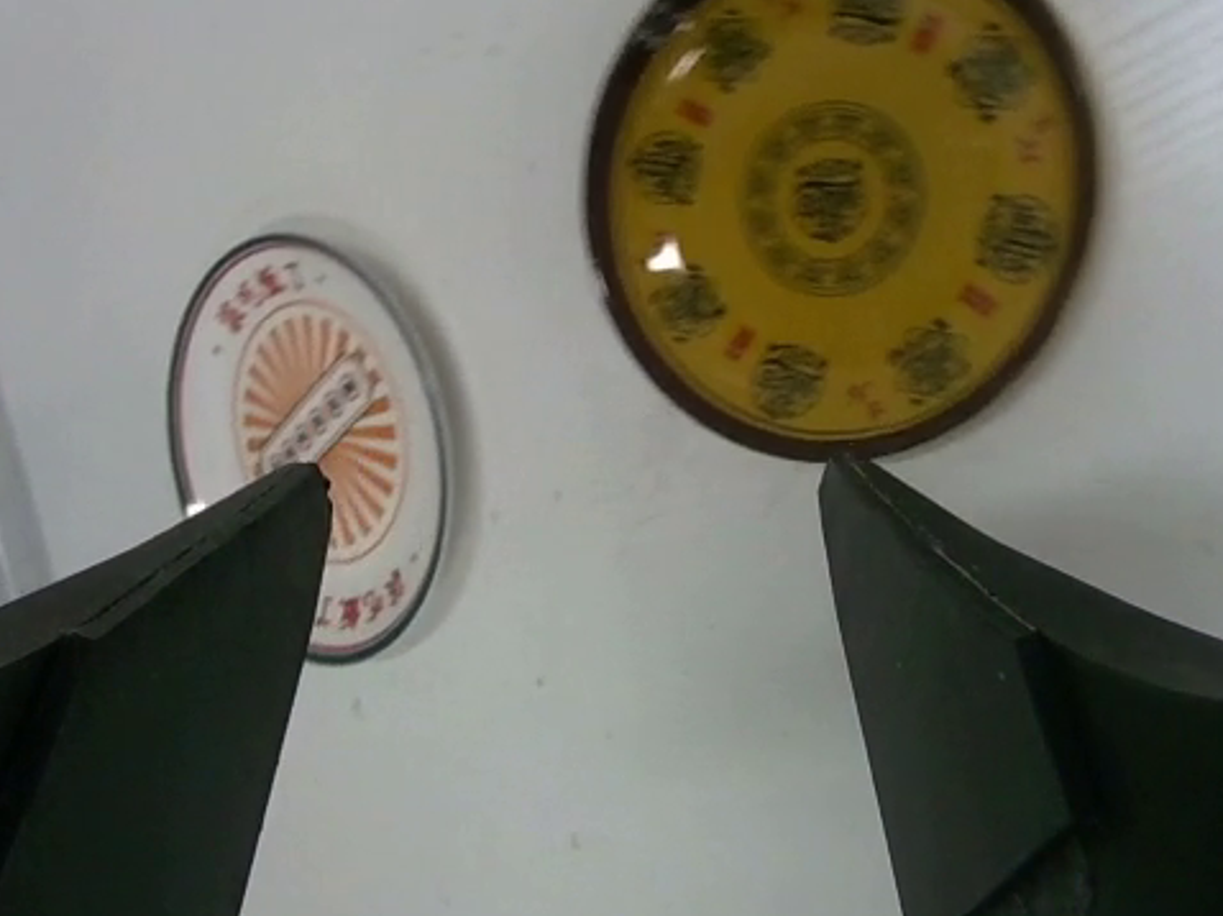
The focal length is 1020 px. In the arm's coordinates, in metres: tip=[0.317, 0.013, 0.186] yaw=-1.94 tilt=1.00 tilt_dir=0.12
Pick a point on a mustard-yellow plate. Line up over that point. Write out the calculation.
Mustard-yellow plate: pixel (840, 167)
Where the gripper would land: (925, 396)
Gap right in the image ~ -0.024 m
Gap up in the image ~ 0.064 m
Image right, in the arm's axes = (cos(yaw), sin(yaw)) = (cos(-1.94), sin(-1.94)) = (-0.361, -0.933)
Image up, in the arm's axes = (-sin(yaw), cos(yaw)) = (0.933, -0.361)
Move = gap right * image right + gap up * image up = -0.024 * (-0.361, -0.933) + 0.064 * (0.933, -0.361) = (0.068, -0.001) m
Goal = tip + move = (0.317, 0.013) + (0.068, -0.001) = (0.385, 0.012) m
Distance to move = sqrt(0.068**2 + (-0.001)**2) = 0.068 m
Lined up to begin with (within 0.02 m)? 0.068 >= 0.02, so no
